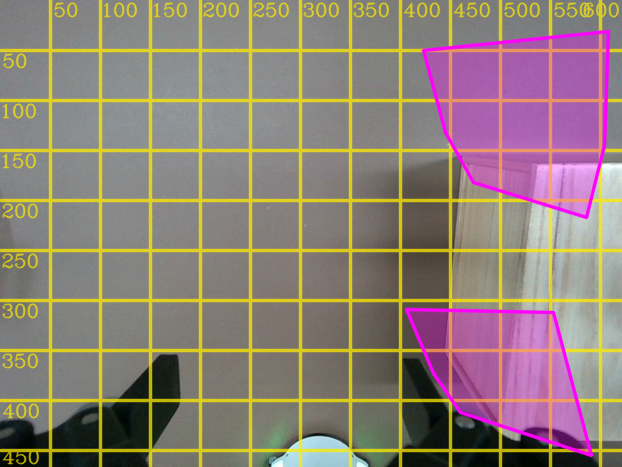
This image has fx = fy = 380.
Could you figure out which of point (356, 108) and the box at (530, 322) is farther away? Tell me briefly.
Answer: Farther: point (356, 108)
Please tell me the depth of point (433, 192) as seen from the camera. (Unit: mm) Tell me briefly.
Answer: About 606 mm.
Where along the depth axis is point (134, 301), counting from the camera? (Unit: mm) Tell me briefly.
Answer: Estimated at 659 mm.
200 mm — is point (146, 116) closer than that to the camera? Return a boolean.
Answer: false
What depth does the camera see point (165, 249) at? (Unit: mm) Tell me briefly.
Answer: About 636 mm from the camera.
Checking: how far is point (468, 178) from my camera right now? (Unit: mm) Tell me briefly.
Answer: I'd estimate 573 mm.
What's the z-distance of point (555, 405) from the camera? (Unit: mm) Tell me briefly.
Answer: 458 mm from the camera.
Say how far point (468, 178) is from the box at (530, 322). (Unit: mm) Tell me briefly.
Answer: I'd say 236 mm.
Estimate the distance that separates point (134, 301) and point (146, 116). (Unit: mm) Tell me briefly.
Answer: Roughly 314 mm.
